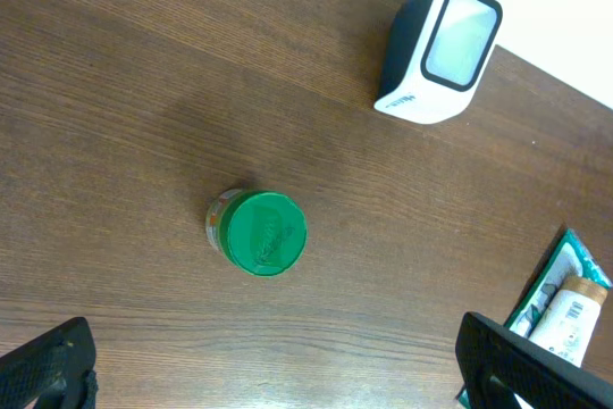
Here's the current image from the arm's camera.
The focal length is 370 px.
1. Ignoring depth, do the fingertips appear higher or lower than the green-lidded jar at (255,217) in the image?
Lower.
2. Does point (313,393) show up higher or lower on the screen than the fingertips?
Lower.
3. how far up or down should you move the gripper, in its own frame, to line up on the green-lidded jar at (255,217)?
Down: 5.8 cm.
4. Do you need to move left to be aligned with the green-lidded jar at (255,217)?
Yes.
